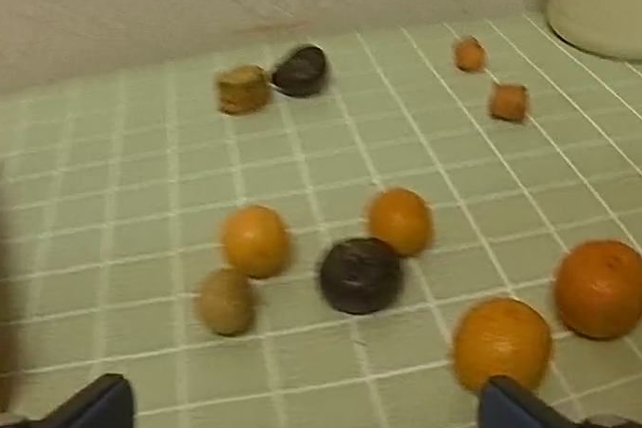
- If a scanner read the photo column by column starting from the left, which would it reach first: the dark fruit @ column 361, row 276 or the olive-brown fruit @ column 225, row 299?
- the olive-brown fruit
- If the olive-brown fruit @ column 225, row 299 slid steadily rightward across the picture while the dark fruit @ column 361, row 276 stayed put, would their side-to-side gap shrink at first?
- yes
